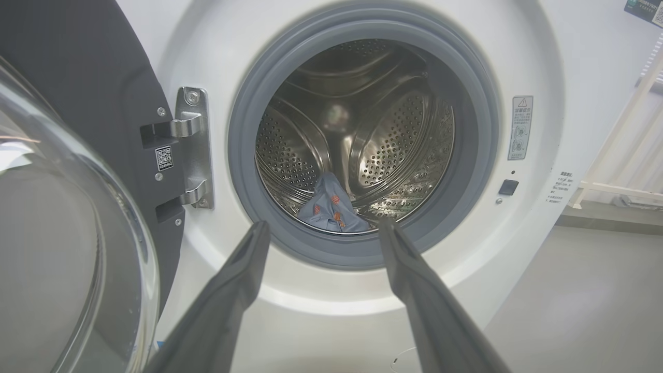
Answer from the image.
Q1. Determine whether the spot at [403, 142] is positioned farther from the camera than the spot at [539, 65].
A1. Yes

Q2. closer to camera: the spot at [460, 107] or the spot at [212, 152]?
A2. spot at [212, 152]

Q3. Check: the spot at [441, 176] nearer than 20 inches to camera?
A3. Yes

Q4. Tell me the distance from the viewpoint to the spot at [487, 148]. Report lengths in inches. A rough figure will do. Digits only.
A4. 12

Q5. Tell me how far into the scene the spot at [510, 210] sits, measured from the camera. Report lengths in inches. A rough figure will do. Digits only.
A5. 13

Q6. Judging from the image, how far is the spot at [212, 152] from the spot at [510, 210]? Report lengths in inches. A rough figure will do. Digits only.
A6. 15

